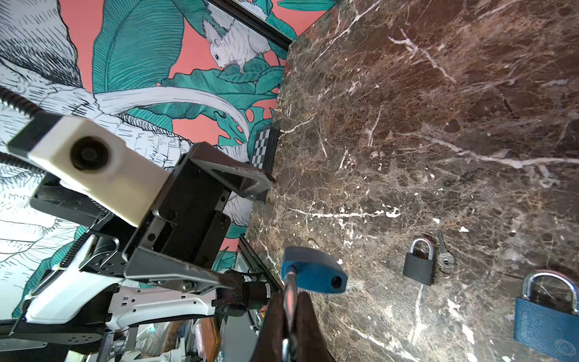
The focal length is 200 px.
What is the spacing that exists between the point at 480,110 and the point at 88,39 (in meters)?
0.860

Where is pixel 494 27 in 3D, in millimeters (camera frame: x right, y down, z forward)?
(243, -177, 239)

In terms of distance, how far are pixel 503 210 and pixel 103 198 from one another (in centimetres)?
35.3

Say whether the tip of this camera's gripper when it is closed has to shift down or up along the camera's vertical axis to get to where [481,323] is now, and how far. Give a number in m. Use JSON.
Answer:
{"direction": "down", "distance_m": 0.077}

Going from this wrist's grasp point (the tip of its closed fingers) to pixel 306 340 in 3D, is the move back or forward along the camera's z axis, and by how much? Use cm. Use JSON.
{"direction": "back", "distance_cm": 3.1}

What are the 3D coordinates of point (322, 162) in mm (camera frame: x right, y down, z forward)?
(82, -53, 464)

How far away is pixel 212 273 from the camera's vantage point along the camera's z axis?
0.128m

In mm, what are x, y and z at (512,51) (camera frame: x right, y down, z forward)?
(246, -140, 222)

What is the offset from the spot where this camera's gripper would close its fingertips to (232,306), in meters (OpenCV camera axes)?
(-0.122, 0.199, 0.363)

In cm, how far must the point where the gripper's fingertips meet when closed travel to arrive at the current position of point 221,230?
12.6

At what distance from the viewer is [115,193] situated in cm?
14.8

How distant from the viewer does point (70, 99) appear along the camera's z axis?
0.538 meters

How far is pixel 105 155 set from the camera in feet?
0.436

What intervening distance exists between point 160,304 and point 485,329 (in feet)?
1.654

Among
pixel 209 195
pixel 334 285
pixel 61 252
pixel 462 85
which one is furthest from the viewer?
pixel 61 252

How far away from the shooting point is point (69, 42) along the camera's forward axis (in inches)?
20.61

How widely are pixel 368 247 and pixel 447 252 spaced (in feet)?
0.354

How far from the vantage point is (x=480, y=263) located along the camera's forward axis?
8.35 inches

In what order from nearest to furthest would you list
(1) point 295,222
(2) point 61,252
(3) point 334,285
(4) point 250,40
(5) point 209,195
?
1. (3) point 334,285
2. (5) point 209,195
3. (1) point 295,222
4. (2) point 61,252
5. (4) point 250,40

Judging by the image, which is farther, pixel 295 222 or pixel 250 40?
pixel 250 40

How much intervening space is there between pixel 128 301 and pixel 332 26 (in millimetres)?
754

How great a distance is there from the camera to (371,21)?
412 mm

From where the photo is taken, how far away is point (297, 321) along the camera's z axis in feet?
0.234

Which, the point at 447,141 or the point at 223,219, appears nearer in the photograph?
the point at 223,219

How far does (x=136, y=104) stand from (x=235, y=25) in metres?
0.414

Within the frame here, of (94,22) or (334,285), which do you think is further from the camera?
(94,22)

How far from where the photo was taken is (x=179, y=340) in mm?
1214
